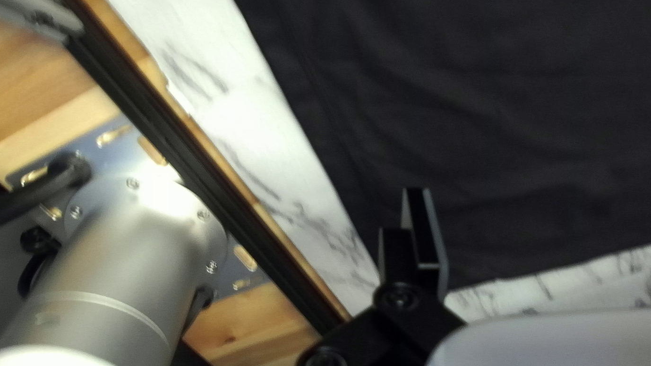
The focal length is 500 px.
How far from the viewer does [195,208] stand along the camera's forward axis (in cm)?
38.2

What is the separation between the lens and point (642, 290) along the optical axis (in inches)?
16.95

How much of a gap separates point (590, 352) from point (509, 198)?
317 mm

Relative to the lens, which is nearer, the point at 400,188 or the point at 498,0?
the point at 498,0

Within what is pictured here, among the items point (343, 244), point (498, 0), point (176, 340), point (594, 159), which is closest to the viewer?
point (498, 0)

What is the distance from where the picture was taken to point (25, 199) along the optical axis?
36.8 centimetres

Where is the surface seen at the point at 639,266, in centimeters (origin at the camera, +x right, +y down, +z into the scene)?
(27.2, 7.2, 41.3)

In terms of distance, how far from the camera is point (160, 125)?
1.139 feet

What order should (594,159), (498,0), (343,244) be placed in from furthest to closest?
(343,244) → (594,159) → (498,0)

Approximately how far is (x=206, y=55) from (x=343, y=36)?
0.088m

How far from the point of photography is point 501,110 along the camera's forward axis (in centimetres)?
33.2

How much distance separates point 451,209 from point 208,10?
8.72 inches

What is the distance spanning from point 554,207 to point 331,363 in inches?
13.09

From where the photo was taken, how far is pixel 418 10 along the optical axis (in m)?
0.298

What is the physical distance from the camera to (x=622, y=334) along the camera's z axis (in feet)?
0.237

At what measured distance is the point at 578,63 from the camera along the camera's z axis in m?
0.312

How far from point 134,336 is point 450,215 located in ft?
0.773

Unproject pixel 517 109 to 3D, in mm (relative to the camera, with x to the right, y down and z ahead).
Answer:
(130, -50, 331)

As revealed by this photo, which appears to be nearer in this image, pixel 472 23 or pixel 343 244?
pixel 472 23

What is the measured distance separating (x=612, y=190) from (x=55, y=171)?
41.0cm

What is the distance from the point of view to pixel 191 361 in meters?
0.555

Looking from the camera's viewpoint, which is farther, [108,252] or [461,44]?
[108,252]

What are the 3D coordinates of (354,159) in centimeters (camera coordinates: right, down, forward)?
(2.1, -1.7, 36.0)
